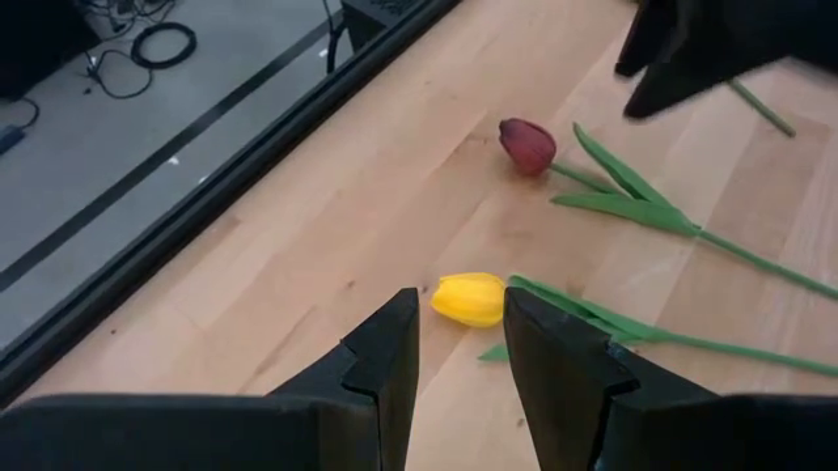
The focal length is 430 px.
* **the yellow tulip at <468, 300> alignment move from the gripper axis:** right: 1.7cm, down: 6.8cm
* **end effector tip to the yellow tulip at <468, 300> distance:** 15.3cm
